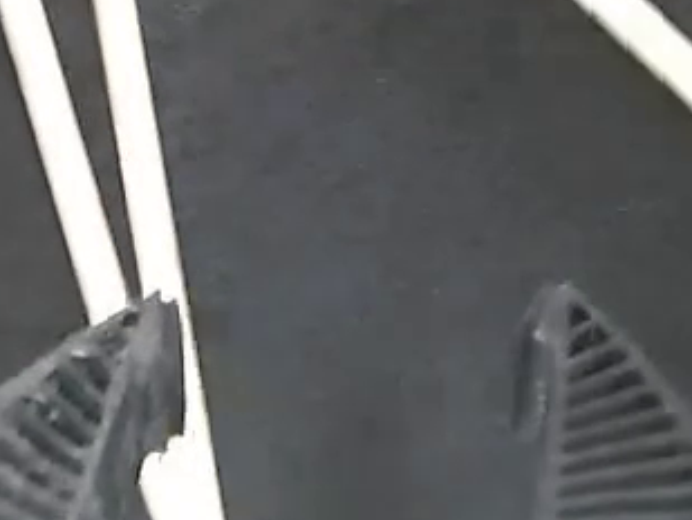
distance camera to the point at column 440, row 382:
19.8 cm
the point at column 466, row 424 depth value:
20.0 cm
distance between the point at column 440, row 382 and the point at column 36, row 254:
7.9 cm
camera-to-point at column 36, row 254 distance:
17.9 cm
